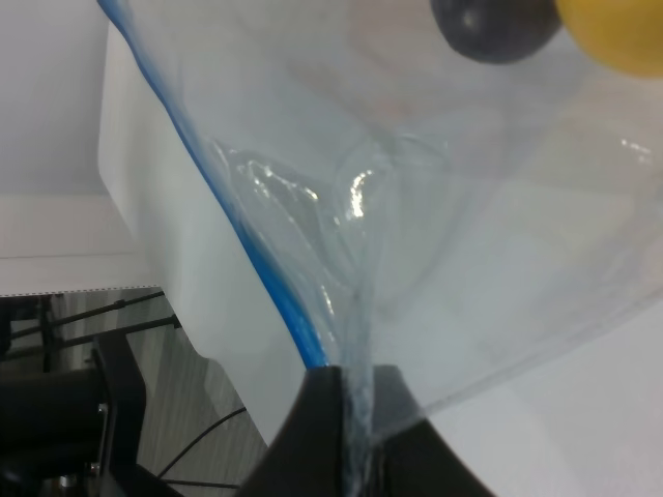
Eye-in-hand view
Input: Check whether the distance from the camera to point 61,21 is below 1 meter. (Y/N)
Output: Y
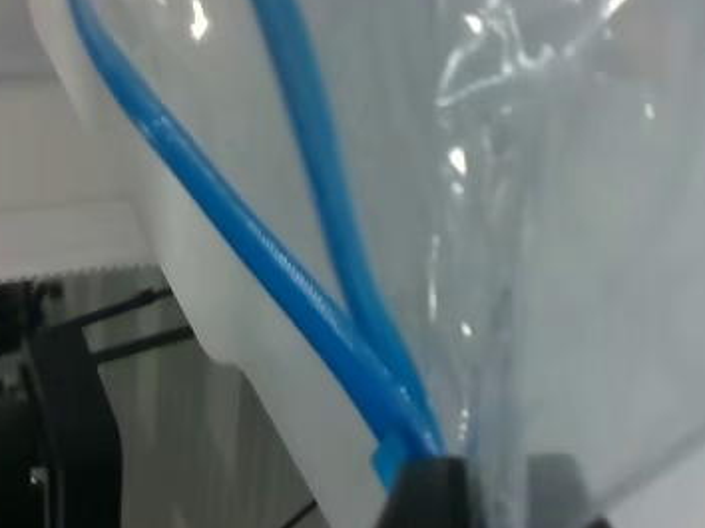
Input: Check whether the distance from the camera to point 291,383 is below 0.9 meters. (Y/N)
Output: Y
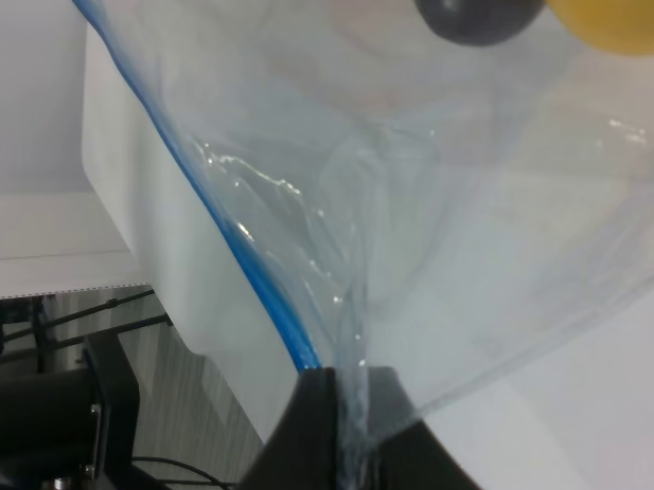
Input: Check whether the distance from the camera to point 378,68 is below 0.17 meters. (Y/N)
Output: N
